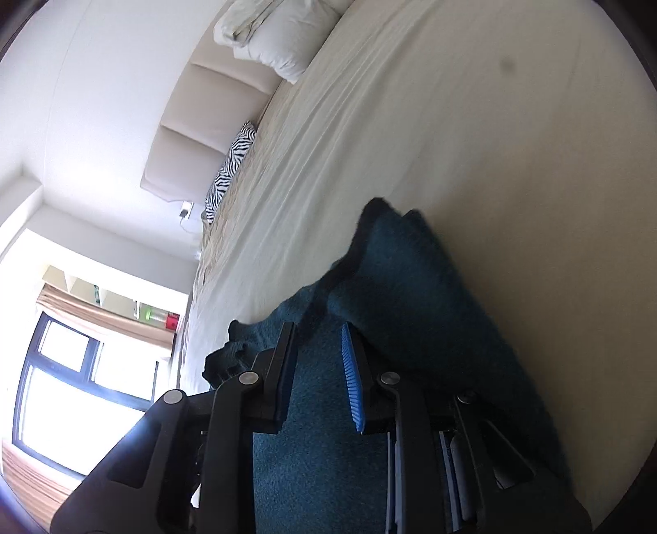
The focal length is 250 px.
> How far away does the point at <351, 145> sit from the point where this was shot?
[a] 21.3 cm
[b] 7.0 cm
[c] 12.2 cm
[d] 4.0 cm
a
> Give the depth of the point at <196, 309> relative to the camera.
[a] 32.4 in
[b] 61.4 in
a
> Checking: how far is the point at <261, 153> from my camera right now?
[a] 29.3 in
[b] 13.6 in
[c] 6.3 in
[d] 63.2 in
a
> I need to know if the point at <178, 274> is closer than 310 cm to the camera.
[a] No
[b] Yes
b
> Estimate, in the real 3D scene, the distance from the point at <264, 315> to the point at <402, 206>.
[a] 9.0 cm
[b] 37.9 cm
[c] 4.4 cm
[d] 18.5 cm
d
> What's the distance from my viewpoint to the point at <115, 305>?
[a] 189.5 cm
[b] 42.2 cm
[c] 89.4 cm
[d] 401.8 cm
a
